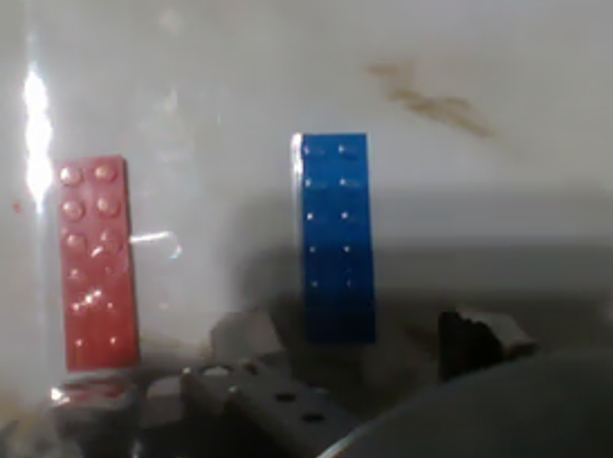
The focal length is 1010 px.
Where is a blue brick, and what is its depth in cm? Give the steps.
Position in the image: (335, 214)
Edge pixels: (330, 136), (341, 345)
Span in the image = √((341 - 330)² + (345 - 136)²) = 209 px
Real span ≈ 4.8 cm
Depth = focal length · real span / span in the image = 1010 · 4.8 / 209 = 23.2 cm
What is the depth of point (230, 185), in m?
0.24
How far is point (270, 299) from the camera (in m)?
0.24
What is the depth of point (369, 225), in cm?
23.5
